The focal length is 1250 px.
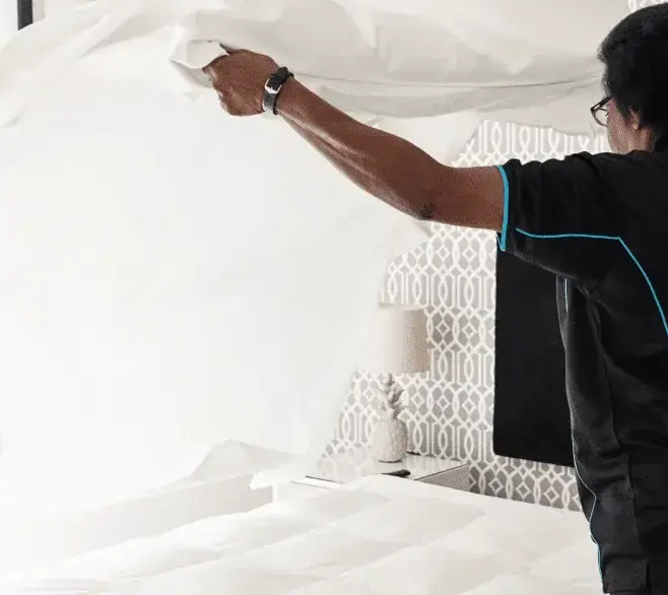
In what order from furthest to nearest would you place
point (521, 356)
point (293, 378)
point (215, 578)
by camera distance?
1. point (521, 356)
2. point (215, 578)
3. point (293, 378)

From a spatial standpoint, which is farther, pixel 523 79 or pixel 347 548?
pixel 347 548

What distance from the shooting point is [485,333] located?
4.17 meters

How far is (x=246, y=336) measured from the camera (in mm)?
2364

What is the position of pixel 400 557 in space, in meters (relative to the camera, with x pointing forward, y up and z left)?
(3.18, -0.66, -0.17)

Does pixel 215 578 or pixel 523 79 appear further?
pixel 215 578

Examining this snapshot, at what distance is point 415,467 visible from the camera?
13.6ft

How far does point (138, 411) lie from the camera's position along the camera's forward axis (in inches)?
87.8

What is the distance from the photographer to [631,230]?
1.61 m

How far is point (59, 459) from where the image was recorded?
215cm

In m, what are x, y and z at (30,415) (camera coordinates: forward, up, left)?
(2.10, -0.19, 0.50)

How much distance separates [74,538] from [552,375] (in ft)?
5.61

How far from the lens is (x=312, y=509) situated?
11.9 feet

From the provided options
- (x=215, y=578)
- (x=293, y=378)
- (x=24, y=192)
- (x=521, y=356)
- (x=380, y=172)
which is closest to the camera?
(x=380, y=172)

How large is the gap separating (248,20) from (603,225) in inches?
22.9

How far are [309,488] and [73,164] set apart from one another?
238 cm

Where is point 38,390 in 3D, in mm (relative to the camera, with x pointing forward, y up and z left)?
(2108, -153, 488)

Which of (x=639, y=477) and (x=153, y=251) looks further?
(x=153, y=251)

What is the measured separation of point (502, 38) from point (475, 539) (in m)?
1.62

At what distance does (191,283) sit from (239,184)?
20cm

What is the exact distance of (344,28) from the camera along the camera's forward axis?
6.21 ft

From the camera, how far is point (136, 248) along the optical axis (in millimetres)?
2197

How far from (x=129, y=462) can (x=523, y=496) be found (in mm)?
2179
